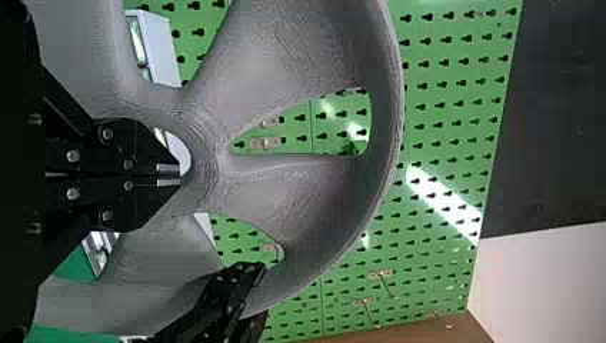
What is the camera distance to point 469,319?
1045mm

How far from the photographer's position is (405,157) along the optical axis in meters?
0.798

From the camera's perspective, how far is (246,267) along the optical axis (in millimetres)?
243

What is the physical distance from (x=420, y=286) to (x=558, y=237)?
0.559 m

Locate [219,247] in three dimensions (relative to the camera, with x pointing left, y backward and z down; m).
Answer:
(0.224, -0.833, 0.201)

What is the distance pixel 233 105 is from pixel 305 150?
22.36 inches

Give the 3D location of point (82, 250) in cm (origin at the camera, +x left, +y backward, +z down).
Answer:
(44.0, -61.0, 15.4)

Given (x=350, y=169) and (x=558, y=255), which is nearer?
(x=350, y=169)

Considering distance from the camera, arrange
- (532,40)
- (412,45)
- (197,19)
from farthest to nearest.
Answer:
(532,40)
(412,45)
(197,19)

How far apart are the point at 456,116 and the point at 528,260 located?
713 millimetres

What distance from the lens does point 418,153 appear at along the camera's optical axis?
79.8 centimetres

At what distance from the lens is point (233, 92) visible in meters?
0.190

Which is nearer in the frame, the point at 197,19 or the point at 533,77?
the point at 197,19

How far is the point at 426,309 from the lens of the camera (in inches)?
39.93

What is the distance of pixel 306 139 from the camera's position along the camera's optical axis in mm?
753

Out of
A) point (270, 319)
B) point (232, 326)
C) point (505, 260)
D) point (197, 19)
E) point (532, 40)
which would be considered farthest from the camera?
point (505, 260)

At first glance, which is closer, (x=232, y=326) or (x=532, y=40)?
(x=232, y=326)

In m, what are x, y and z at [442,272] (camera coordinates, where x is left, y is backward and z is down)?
(-0.439, -0.960, 0.309)

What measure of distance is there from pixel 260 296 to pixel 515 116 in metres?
0.936

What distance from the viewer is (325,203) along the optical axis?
196 mm

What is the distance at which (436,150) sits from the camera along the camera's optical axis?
801 mm

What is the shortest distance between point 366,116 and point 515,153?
51.9 cm

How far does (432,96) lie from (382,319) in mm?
717
